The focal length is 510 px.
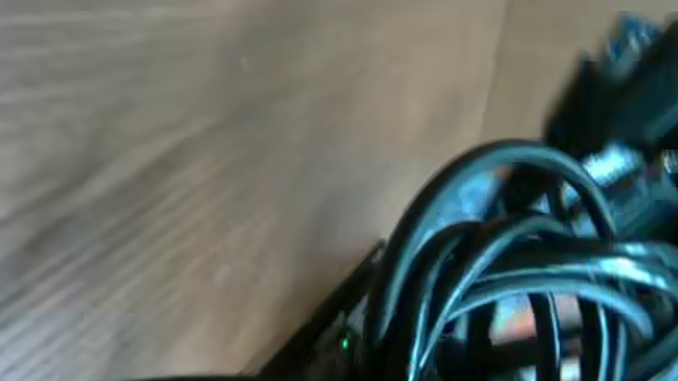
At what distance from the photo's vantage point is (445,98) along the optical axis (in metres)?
0.596

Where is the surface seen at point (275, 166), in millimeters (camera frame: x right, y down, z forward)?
(-37, -15, 313)

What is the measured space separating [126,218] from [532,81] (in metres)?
0.708

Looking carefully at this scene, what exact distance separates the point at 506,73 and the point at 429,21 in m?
0.373

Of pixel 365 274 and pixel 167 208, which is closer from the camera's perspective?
pixel 167 208

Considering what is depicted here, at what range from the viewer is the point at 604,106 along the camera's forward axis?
5.87 inches

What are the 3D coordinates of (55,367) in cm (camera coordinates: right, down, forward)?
(-11.2, 7.1, 21.3)

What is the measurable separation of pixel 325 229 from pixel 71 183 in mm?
228

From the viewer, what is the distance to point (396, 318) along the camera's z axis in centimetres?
8.8

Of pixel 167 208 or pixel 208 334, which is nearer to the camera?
pixel 167 208

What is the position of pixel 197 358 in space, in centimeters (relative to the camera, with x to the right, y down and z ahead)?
(-7.9, 9.5, 29.8)

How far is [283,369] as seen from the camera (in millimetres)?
383

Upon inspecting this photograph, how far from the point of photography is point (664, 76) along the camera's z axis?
14.6 cm

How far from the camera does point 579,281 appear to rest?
10.8 centimetres

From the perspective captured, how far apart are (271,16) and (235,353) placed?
0.681ft

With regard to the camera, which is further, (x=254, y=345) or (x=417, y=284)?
(x=254, y=345)

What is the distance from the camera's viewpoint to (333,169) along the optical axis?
385 mm

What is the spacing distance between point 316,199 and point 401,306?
0.285 meters

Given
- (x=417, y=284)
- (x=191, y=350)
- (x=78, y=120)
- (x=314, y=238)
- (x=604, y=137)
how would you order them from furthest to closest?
(x=314, y=238) > (x=191, y=350) > (x=78, y=120) > (x=604, y=137) > (x=417, y=284)

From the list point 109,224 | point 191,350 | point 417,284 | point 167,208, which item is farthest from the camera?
point 191,350

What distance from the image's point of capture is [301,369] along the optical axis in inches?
15.37

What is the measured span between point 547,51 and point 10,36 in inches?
29.21

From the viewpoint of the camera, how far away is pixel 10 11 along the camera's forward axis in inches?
6.36
